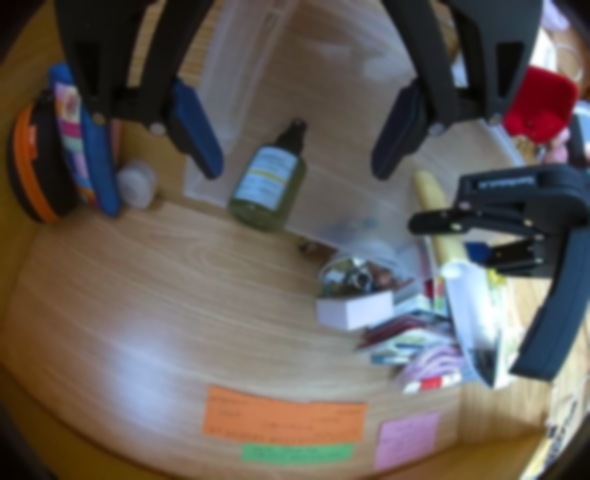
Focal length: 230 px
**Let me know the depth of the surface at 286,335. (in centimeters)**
approximately 26.0 cm

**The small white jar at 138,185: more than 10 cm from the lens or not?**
yes

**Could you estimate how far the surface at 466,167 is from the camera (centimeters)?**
approximately 18.4 cm

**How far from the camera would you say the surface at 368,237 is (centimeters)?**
approximately 25.8 cm

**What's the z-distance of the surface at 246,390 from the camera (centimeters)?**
approximately 20.6 cm

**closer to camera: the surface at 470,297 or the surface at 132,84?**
the surface at 132,84

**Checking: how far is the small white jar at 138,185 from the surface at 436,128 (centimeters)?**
approximately 29.7 cm

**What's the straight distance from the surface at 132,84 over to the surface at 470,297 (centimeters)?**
approximately 48.4 cm

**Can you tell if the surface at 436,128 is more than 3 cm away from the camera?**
yes

